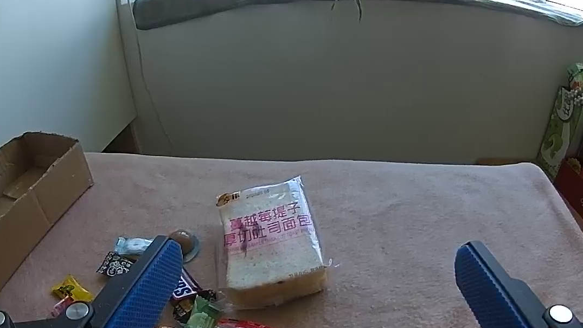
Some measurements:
In reality, the bagged bread loaf is 7.5 centimetres wide.
In this photo, of the bagged bread loaf and the cardboard box at (x=35, y=169), the one closer to the camera is the bagged bread loaf.
